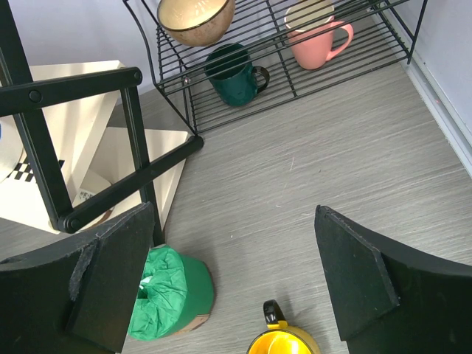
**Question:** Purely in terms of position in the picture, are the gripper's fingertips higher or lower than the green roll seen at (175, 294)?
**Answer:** higher

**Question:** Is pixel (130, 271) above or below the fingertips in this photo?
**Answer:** below

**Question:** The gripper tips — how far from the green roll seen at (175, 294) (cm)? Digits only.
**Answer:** 27

